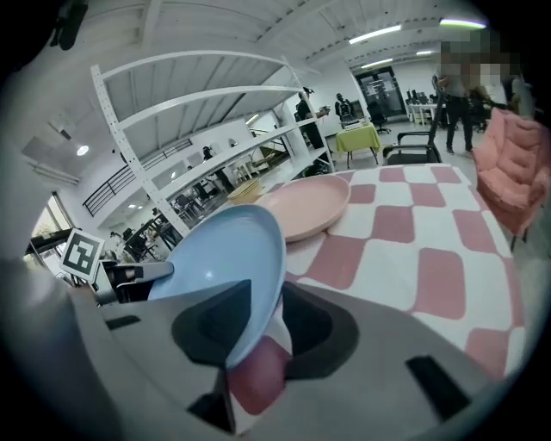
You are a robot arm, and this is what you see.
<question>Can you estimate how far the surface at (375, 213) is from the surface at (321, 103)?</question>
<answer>I'd say 5.418 meters.</answer>
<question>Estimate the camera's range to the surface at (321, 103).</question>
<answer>Approximately 3.437 meters.</answer>
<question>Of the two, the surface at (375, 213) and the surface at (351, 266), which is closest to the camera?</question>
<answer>The closer one is the surface at (351, 266).</answer>
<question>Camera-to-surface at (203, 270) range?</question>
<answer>Somewhere near 0.180 meters.</answer>
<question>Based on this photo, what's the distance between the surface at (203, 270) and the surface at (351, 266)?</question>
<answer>Approximately 0.210 meters.</answer>
